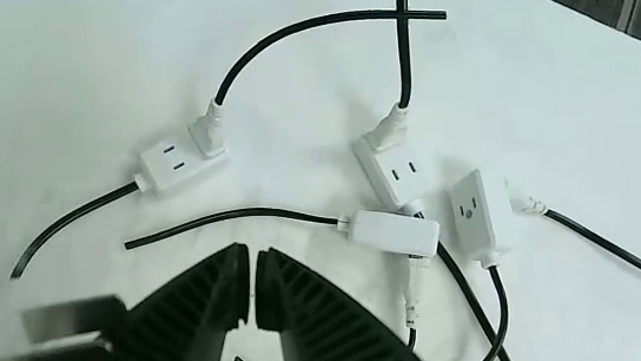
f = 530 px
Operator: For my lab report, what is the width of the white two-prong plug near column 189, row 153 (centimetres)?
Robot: Close to 3.4 centimetres.
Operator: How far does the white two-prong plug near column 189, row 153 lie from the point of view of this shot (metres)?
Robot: Depth: 0.337 metres.
